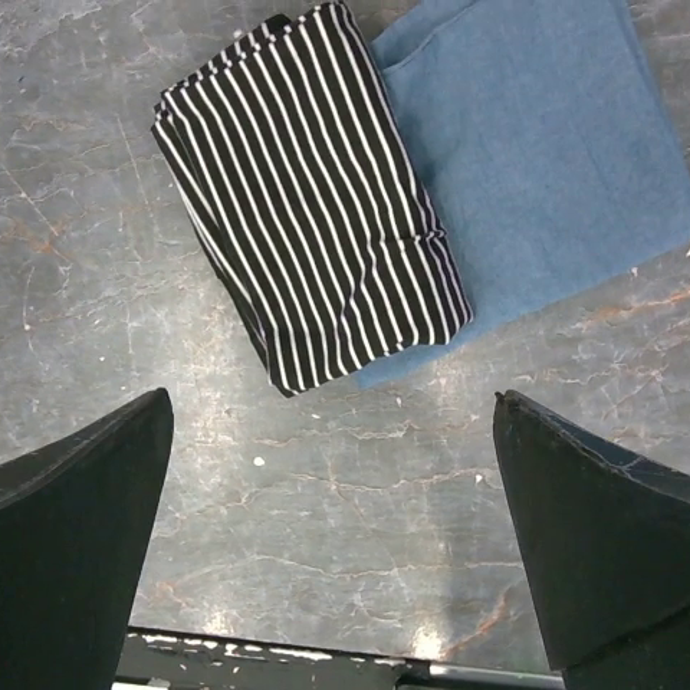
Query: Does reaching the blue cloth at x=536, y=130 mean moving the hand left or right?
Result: Right.
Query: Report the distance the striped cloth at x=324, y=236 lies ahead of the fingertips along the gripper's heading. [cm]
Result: ~18.0 cm.
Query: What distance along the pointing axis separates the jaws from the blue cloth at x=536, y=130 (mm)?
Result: ~226 mm.
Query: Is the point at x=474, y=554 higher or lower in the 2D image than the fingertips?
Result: Lower.
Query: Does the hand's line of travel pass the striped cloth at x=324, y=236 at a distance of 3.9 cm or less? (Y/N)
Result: N.
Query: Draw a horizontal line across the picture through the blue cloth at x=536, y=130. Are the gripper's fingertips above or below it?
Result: Below.
